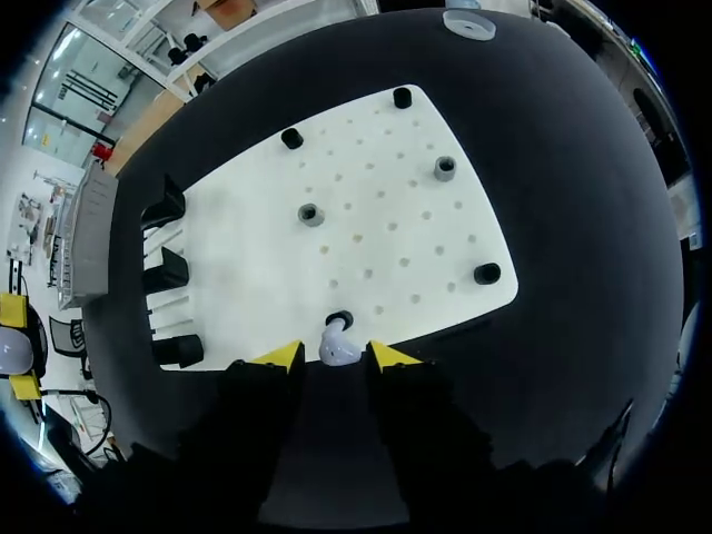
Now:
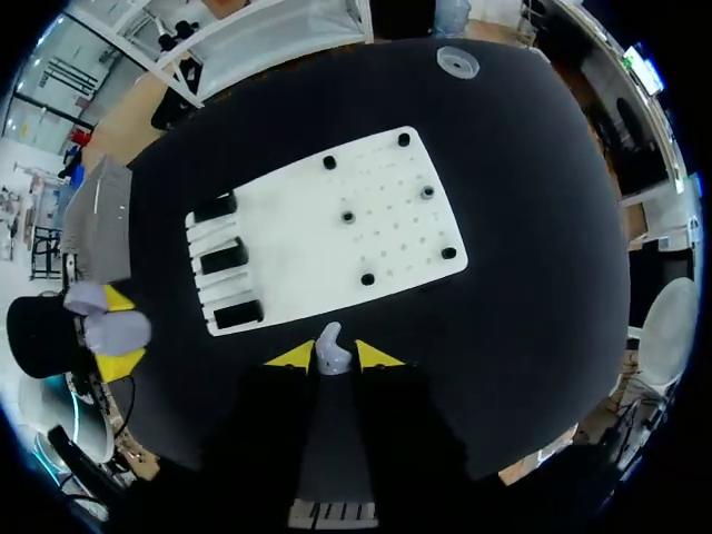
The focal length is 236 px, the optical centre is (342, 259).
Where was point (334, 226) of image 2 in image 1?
[294, 230]
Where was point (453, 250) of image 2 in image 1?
[494, 269]
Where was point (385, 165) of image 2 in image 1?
[375, 133]
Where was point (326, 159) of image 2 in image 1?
[285, 134]
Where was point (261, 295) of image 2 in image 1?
[202, 328]
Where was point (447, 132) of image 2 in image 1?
[466, 93]
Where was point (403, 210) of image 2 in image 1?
[404, 199]
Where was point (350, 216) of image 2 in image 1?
[315, 212]
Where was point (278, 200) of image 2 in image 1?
[227, 198]
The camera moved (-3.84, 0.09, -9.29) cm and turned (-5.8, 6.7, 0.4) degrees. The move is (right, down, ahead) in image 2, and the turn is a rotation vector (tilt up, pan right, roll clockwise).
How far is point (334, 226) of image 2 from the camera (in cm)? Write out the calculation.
In image 1: (294, 230)
Lens distortion: small
With the camera's turn undone = (294, 230) rotated by (5.8, -6.7, -0.4) degrees = (263, 204)
Parallax in x = 263 - 334 = -71 px
Pixels from centre = 263 - 342 = -79 px
Depth = (focal length * move right - pixels from centre * move ahead) / parallax = (236 * (-3.84) - (-79) * (-9.29)) / (-71) = (-906.24 - 733.91) / (-71) = -1640.15 / (-71) = 23.1 cm
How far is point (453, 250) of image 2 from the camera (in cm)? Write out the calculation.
In image 1: (494, 269)
Lens distortion: too large to triangulate
Estimated depth ≈ 20.0 cm
